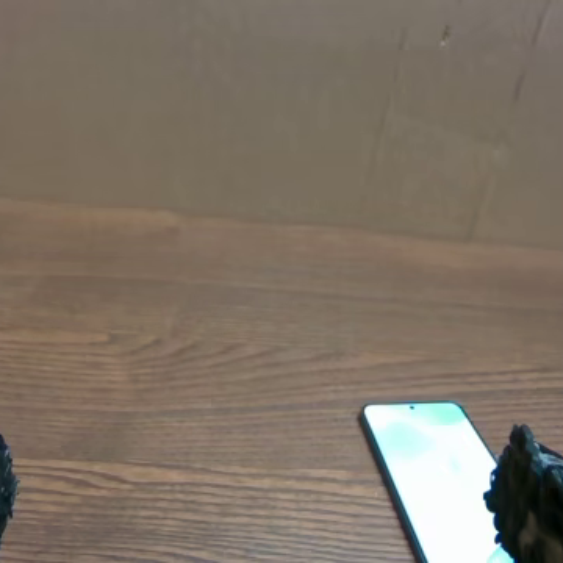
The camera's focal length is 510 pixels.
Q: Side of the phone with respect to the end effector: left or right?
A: Looks like right.
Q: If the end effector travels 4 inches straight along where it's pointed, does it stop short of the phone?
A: yes
